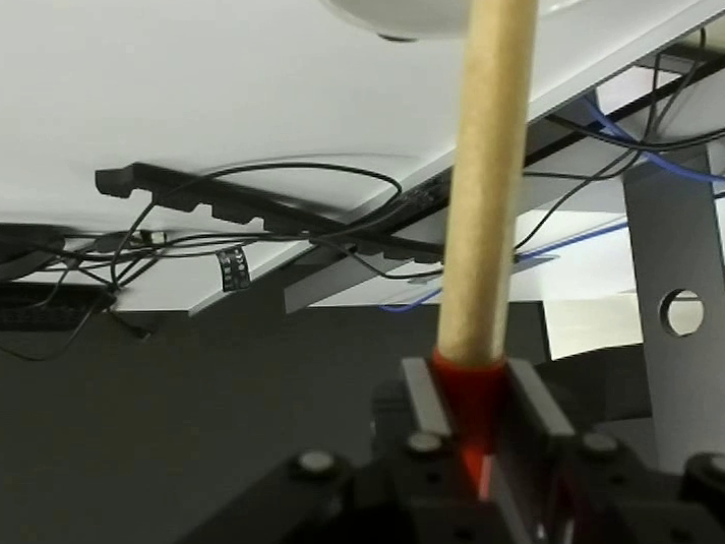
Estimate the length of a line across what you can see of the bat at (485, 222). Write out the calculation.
True size ≈ 1.3 cm
Edge pixels: (448, 219), (513, 225)
Size in the image = sqrt((513 - 448)^2 + (225 - 219)^2) = 65 px
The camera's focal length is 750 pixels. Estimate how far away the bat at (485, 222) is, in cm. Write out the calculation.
Depth = focal length * true size / size in the image = 750 * 1.3 / 65 = 15.0 cm
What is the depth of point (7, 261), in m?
0.61
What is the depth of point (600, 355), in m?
0.78
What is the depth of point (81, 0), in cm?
32.0
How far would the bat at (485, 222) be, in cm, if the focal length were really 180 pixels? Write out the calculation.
Depth = focal length * true size / size in the image = 180 * 1.3 / 65 = 3.6 cm
